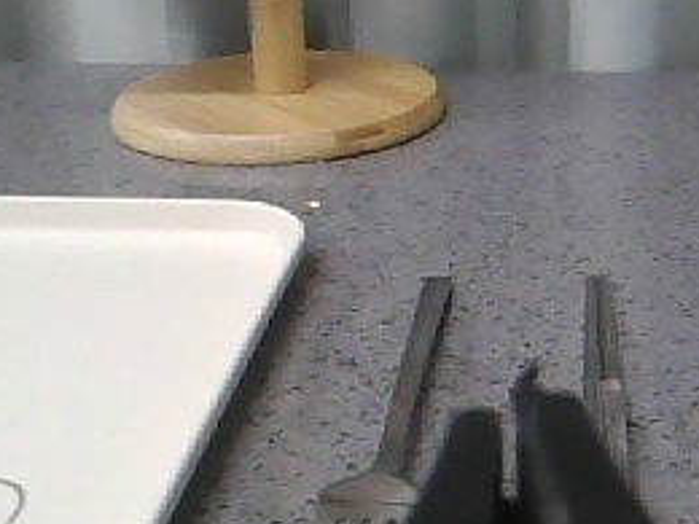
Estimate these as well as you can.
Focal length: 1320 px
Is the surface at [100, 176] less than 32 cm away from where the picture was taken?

No

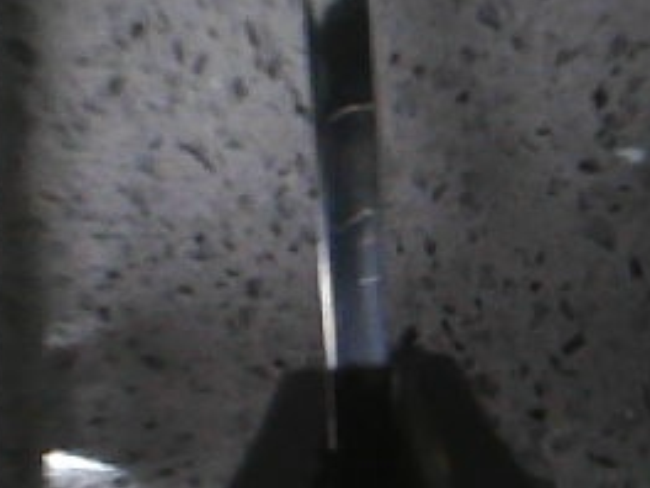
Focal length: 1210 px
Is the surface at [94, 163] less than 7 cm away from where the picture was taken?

No

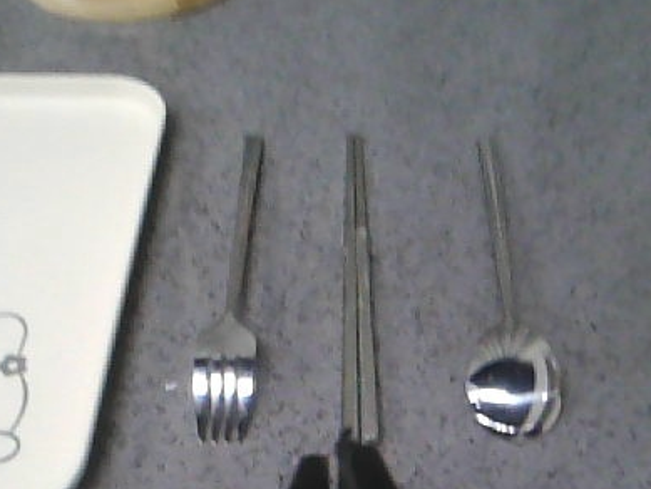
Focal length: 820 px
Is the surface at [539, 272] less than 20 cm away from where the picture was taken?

No

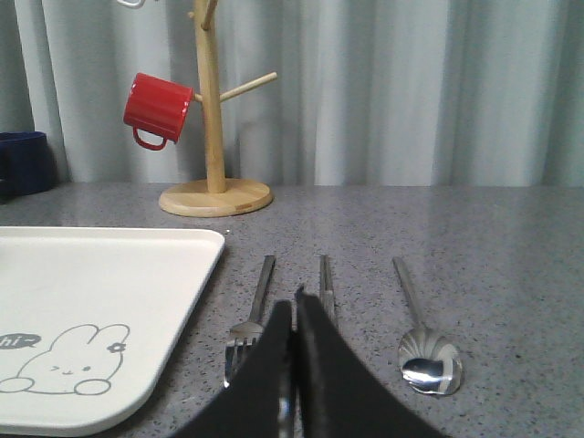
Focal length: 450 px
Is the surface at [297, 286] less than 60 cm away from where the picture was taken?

Yes

